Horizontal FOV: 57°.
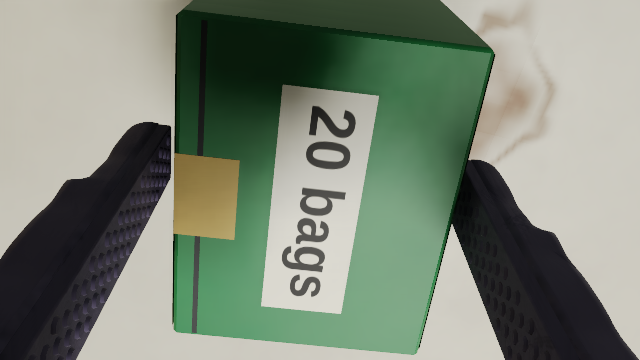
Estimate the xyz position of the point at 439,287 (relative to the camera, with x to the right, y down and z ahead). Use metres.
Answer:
(0.065, 0.058, 0.317)

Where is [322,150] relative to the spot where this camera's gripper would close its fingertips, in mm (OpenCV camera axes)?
(2, -4, -30)

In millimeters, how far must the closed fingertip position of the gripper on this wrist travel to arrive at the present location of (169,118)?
129

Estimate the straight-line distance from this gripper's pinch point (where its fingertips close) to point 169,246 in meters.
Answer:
0.16

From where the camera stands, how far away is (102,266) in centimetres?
11.1

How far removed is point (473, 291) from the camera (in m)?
0.32

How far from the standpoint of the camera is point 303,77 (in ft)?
0.43

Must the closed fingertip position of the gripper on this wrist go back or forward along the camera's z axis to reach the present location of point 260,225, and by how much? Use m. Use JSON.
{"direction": "back", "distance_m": 0.020}

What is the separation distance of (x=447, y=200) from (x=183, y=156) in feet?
0.21

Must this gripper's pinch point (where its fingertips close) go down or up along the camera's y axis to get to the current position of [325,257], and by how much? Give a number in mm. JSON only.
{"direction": "down", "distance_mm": 24}

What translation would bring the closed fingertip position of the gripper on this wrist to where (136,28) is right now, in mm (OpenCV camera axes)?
(-78, -63, 87)

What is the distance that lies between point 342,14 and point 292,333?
0.287ft

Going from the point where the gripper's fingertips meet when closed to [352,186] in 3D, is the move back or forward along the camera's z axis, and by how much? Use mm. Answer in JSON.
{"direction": "back", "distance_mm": 25}

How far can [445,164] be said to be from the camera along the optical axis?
5.54 inches

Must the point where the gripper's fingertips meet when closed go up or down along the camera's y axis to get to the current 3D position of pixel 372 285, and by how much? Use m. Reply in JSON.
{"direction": "down", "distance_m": 0.032}

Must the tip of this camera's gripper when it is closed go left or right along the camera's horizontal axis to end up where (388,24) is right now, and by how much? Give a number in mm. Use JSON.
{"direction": "right", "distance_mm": 18}

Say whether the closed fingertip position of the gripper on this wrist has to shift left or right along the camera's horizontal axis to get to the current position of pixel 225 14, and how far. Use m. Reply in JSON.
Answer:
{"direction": "left", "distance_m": 0.019}

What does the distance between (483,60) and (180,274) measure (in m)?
0.09

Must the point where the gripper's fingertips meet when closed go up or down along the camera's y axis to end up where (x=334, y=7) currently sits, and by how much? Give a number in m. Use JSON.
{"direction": "up", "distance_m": 0.041}

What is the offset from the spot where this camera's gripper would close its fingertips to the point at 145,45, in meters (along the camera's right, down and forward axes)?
(-0.075, -0.056, 0.090)
